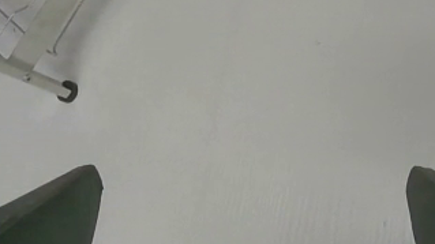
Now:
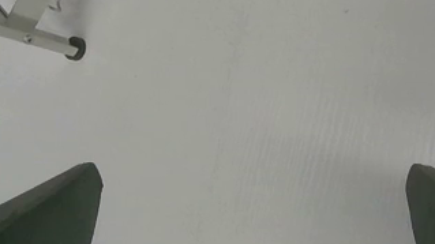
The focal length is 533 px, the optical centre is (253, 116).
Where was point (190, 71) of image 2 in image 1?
[178, 104]
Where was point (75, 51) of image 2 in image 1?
[68, 92]
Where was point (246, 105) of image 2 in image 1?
[230, 130]
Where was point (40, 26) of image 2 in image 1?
[37, 69]
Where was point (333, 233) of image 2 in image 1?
[315, 239]
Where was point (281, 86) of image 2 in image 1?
[263, 111]
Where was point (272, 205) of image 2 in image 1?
[257, 218]
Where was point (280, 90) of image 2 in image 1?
[261, 115]
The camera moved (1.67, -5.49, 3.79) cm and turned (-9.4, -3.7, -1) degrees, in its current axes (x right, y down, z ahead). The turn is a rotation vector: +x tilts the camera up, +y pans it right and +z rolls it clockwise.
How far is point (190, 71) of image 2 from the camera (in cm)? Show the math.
In image 1: (178, 104)
Lens distortion: small
With the camera's turn undone = (178, 104) rotated by (9.4, 3.7, 1) degrees = (213, 15)
Disparity in y = 15 − 71 = -56 px
Pixels from centre = 15 − 116 = -101 px
Depth = (focal length × move down − pixels from centre × move ahead) / disparity = (533 × (-5.49) − (-101) × 3.79) / (-56) = (-2926.17 − (-382.79)) / (-56) = -2543.38 / (-56) = 45.4 cm
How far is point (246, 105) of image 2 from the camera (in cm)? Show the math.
In image 1: (230, 130)
Lens distortion: small
With the camera's turn undone = (230, 130) rotated by (9.4, 3.7, 1) degrees = (265, 42)
Disparity in y = 42 − 105 = -63 px
Pixels from centre = 42 − 116 = -74 px
Depth = (focal length × move down − pixels from centre × move ahead) / disparity = (533 × (-5.49) − (-74) × 3.79) / (-63) = (-2926.17 − (-280.46)) / (-63) = -2645.71 / (-63) = 42.0 cm
